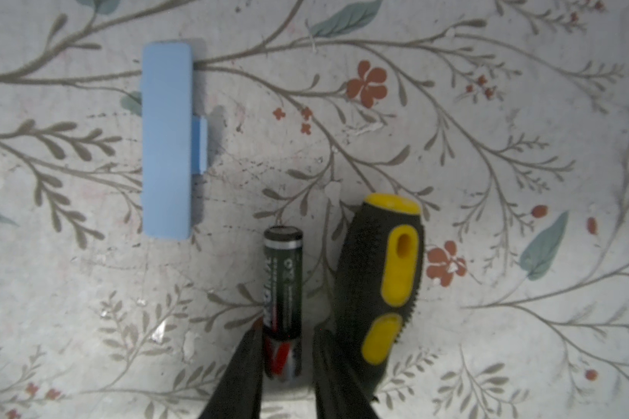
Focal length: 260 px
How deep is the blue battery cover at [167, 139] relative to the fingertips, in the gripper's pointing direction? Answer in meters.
I'd say 0.019 meters.
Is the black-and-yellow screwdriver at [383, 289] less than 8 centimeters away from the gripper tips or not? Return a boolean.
true
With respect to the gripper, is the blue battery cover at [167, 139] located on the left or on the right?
Left, as far as I can tell.
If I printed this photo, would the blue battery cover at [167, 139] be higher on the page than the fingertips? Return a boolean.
True.
